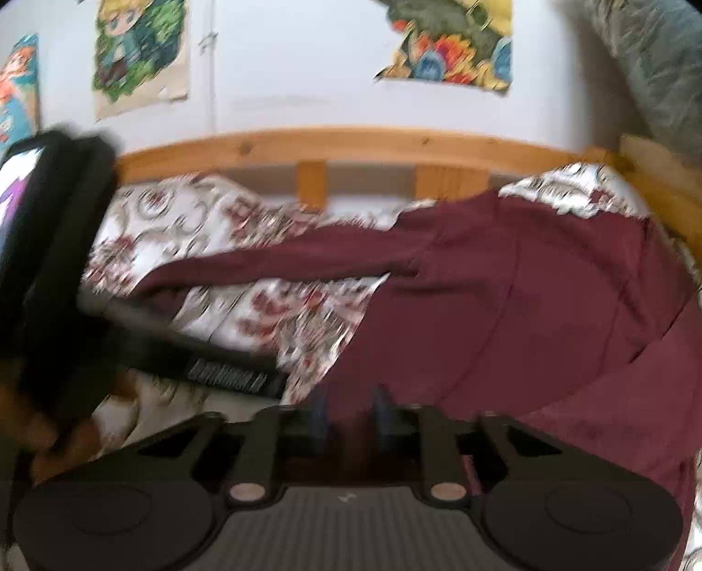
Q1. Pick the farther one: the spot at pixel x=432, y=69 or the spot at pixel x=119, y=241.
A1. I'd go with the spot at pixel x=432, y=69.

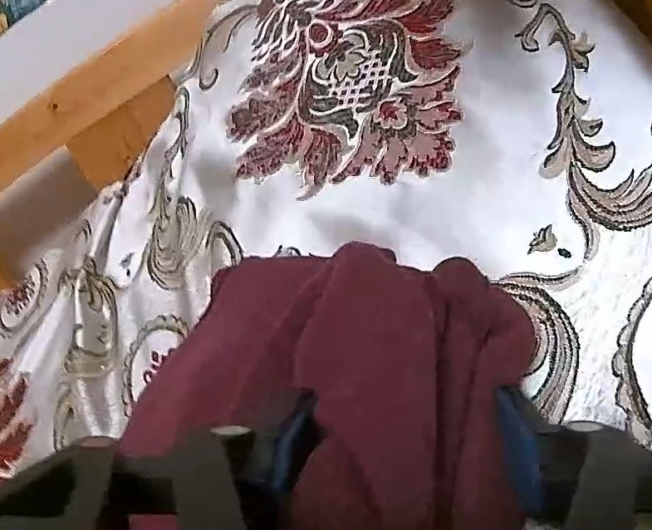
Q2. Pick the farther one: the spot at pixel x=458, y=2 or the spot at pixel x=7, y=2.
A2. I'd go with the spot at pixel x=7, y=2.

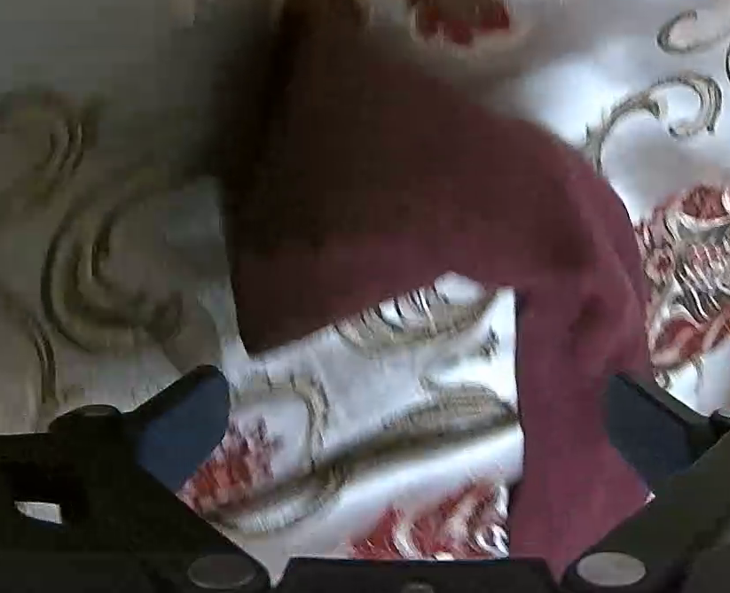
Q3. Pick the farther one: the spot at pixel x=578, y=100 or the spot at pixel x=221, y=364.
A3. I'd go with the spot at pixel x=578, y=100.

